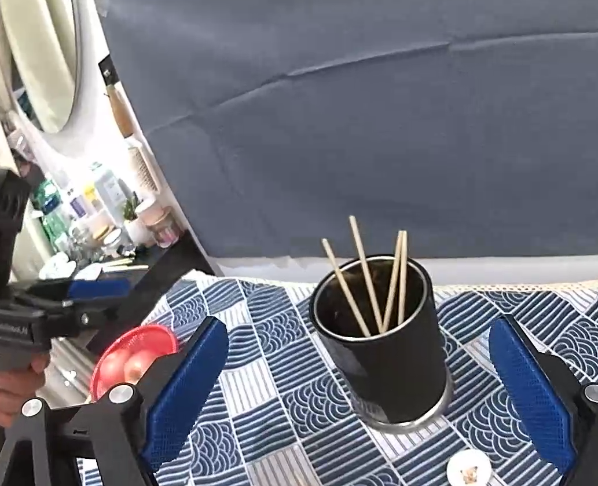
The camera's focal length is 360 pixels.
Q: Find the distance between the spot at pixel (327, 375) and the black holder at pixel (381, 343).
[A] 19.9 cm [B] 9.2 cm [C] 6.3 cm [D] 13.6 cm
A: [A]
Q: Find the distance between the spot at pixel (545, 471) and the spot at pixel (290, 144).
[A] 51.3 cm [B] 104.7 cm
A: [A]
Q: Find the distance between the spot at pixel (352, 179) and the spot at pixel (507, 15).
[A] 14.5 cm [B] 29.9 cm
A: [B]
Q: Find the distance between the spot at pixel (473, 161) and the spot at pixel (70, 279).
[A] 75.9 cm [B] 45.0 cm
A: [B]
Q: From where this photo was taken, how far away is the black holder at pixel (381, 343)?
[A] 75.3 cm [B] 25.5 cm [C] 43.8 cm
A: [B]
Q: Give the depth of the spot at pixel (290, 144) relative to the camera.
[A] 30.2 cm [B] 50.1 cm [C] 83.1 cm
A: [B]
